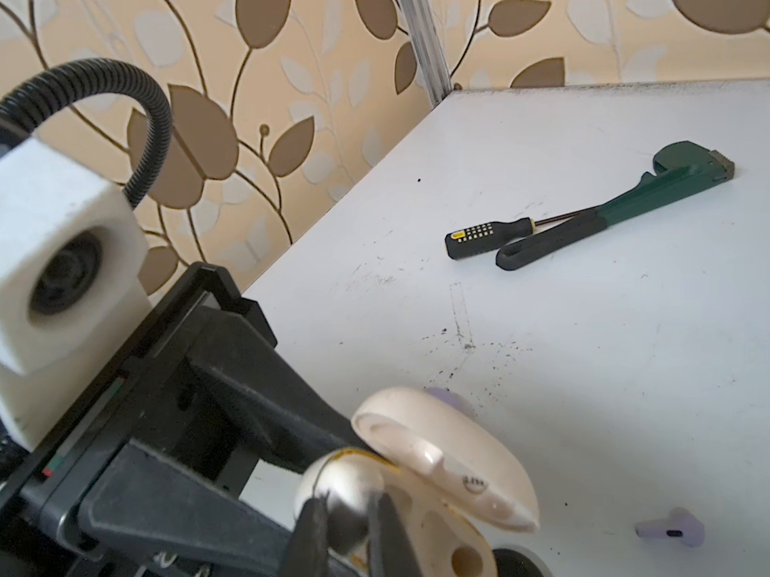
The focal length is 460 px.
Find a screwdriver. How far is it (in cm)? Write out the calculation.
Position in the image: (483, 237)
Edges: (446, 248), (587, 210)
Size in the image = sqrt((587 - 446)^2 + (248 - 210)^2) = 146 px
Physical size ≈ 14.5 cm
Distance from the camera = focal length * physical size / size in the image = 460 * 14.5 / 146 = 45.7 cm
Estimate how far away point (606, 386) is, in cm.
34.4
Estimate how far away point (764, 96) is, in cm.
49.4
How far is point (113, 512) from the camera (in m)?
0.115
